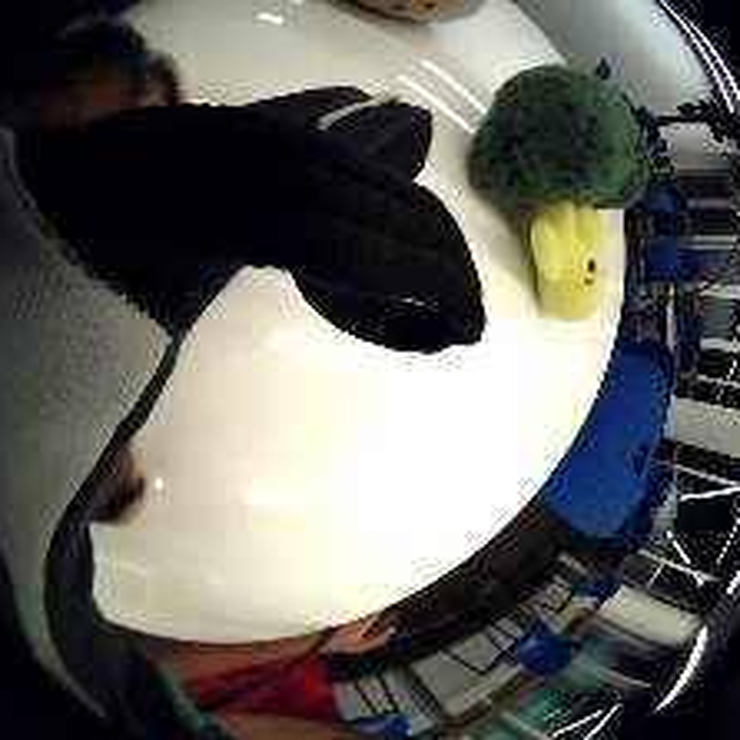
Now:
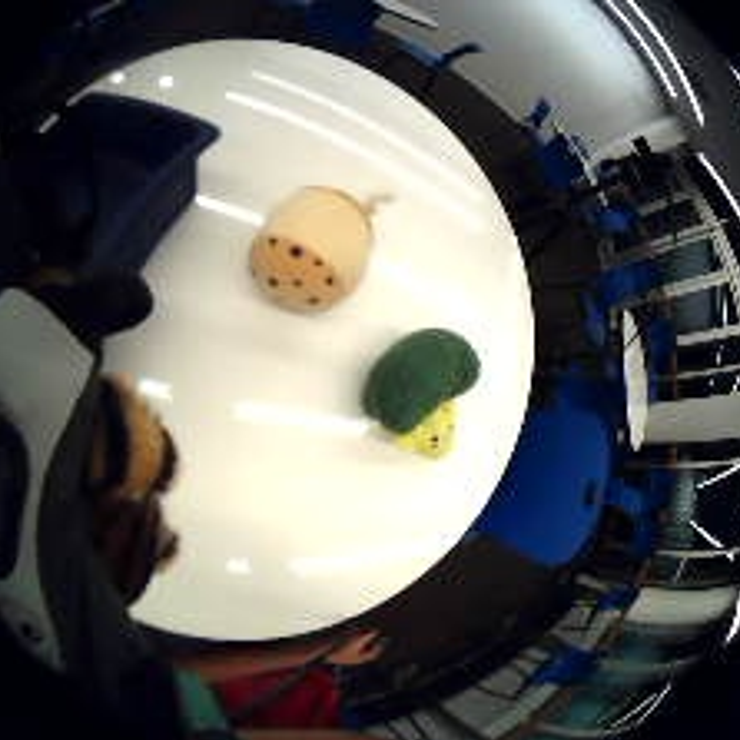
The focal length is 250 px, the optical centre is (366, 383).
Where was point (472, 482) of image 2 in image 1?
[581, 392]
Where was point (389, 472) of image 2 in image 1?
[511, 323]
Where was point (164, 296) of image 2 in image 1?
out of view
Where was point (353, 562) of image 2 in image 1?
[421, 500]
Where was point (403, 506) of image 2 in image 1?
[517, 397]
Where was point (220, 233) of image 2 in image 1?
out of view
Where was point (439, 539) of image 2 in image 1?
[536, 472]
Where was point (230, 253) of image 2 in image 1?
out of view
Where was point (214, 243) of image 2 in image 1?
out of view
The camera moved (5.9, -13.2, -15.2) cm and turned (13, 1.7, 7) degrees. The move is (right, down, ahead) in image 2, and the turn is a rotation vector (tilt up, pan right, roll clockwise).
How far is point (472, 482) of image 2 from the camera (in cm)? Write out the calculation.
Same point in image 1: (581, 392)
Lens distortion: too large to triangulate
Estimated depth ≈ 37.4 cm
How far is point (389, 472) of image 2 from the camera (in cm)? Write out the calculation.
Same point in image 1: (511, 323)
Lens distortion: too large to triangulate
Estimated depth ≈ 31.1 cm
